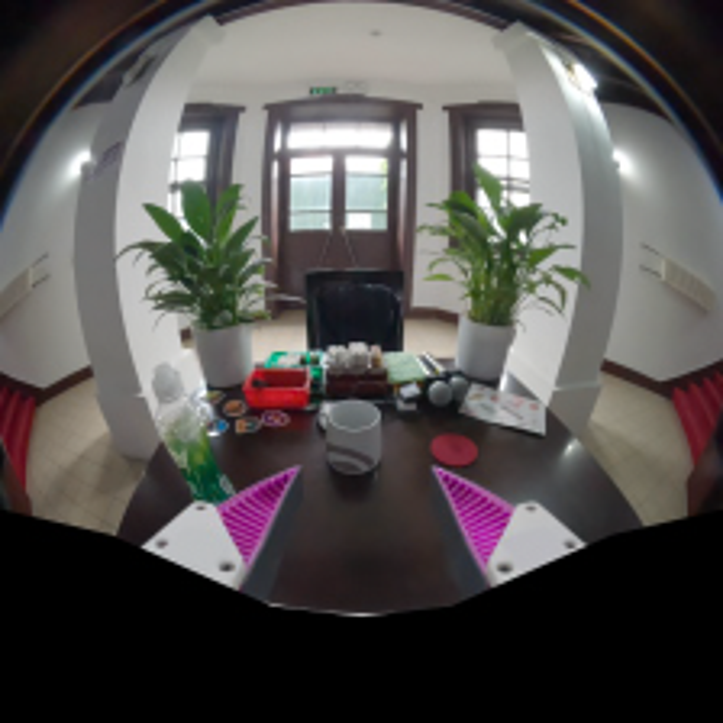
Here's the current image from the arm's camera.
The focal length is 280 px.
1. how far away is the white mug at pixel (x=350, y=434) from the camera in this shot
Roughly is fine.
Close to 16 inches.
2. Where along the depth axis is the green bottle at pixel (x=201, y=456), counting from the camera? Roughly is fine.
Roughly 11 inches.
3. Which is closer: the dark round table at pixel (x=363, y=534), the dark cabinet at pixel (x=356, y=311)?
The nearer one is the dark round table.
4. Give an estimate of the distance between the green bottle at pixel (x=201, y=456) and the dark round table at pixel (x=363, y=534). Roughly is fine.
Around 9 inches, point to point.
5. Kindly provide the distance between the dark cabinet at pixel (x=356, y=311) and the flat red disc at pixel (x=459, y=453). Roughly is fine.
It comes to 30 inches.
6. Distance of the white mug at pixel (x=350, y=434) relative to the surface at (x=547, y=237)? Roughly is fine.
Roughly 55 inches.
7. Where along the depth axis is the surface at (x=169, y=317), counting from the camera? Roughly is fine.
Estimated at 52 inches.
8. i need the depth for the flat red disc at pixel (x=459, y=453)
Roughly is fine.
It's about 18 inches away.
